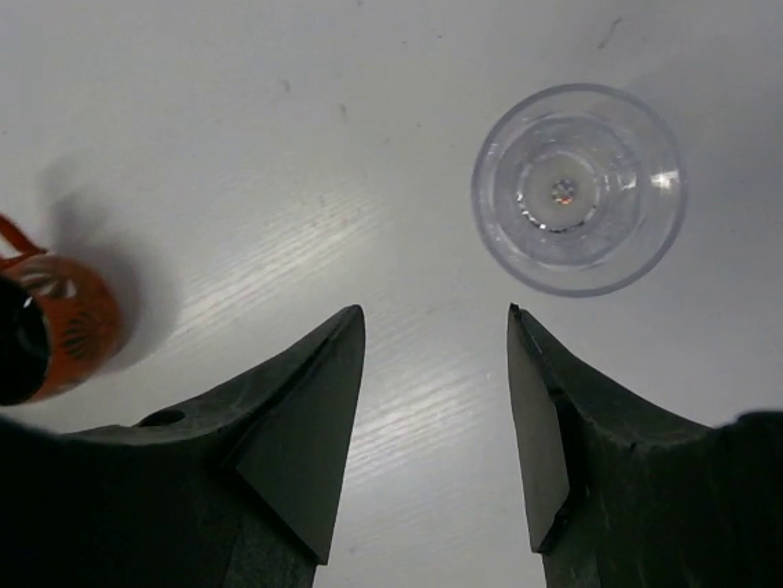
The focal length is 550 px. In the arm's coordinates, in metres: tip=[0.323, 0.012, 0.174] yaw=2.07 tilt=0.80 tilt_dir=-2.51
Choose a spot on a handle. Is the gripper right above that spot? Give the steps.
Handle: at (8, 230)
Spot straight below the gripper: (483, 261)
Gap right in the picture ~ -0.258 m
Gap up in the picture ~ 0.018 m
Picture right, in the arm's axes = (cos(yaw), sin(yaw)) = (cos(2.07), sin(2.07)) = (-0.479, 0.878)
Picture up, in the arm's axes = (-sin(yaw), cos(yaw)) = (-0.878, -0.479)
Move = gap right * picture right + gap up * picture up = -0.258 * (-0.479, 0.878) + 0.018 * (-0.878, -0.479) = (0.108, -0.235) m
Target = tip + move = (0.323, 0.012) + (0.108, -0.235) = (0.431, -0.223) m
Length of the move = sqrt(0.108**2 + (-0.235)**2) = 0.259 m
Lined up (within 0.02 m)? 0.259 >= 0.02, so no
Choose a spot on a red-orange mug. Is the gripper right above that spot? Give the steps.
Red-orange mug: at (58, 309)
Spot straight below the gripper: (483, 261)
Gap right in the picture ~ -0.216 m
Gap up in the picture ~ -0.022 m
Picture right, in the arm's axes = (cos(yaw), sin(yaw)) = (cos(2.07), sin(2.07)) = (-0.479, 0.878)
Picture up, in the arm's axes = (-sin(yaw), cos(yaw)) = (-0.878, -0.479)
Move = gap right * picture right + gap up * picture up = -0.216 * (-0.479, 0.878) + (-0.022) * (-0.878, -0.479) = (0.123, -0.179) m
Target = tip + move = (0.323, 0.012) + (0.123, -0.179) = (0.446, -0.167) m
Length of the move = sqrt(0.123**2 + (-0.179)**2) = 0.217 m
Lined up (within 0.02 m)? 0.217 >= 0.02, so no
